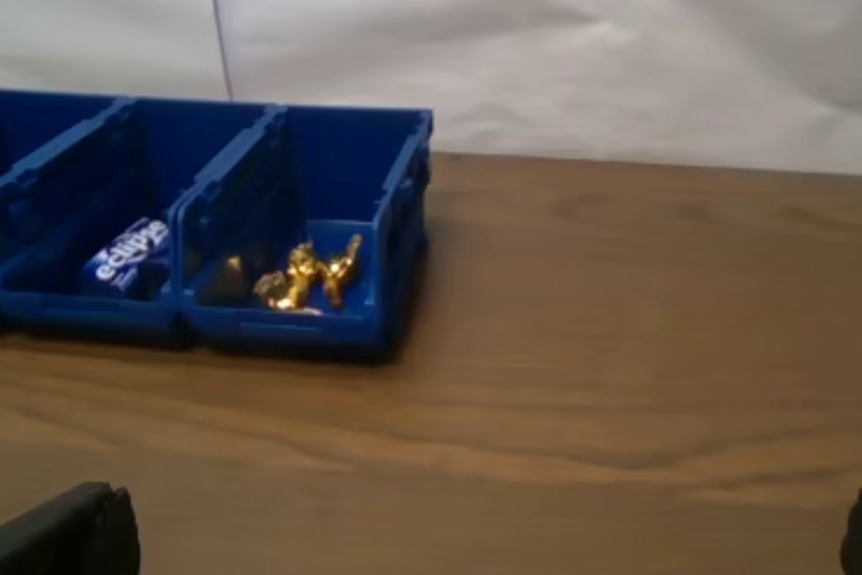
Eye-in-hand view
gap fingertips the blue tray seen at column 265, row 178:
37.2 cm
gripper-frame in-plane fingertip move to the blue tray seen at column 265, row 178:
left 14.0 cm, down 9.4 cm
